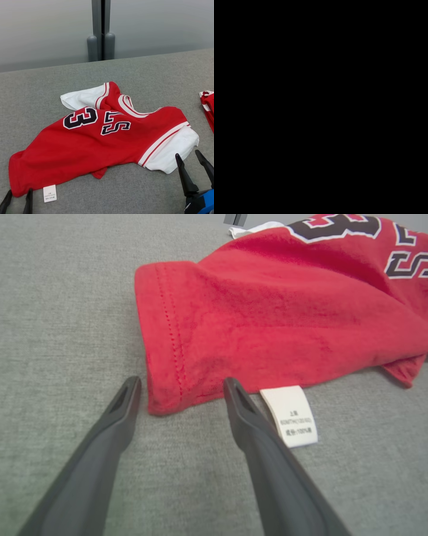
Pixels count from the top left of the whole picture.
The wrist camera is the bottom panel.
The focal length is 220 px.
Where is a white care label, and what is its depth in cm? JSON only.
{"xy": [290, 415], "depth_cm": 11.4}
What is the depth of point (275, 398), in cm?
11.9
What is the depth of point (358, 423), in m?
0.127
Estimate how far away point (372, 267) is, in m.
0.168
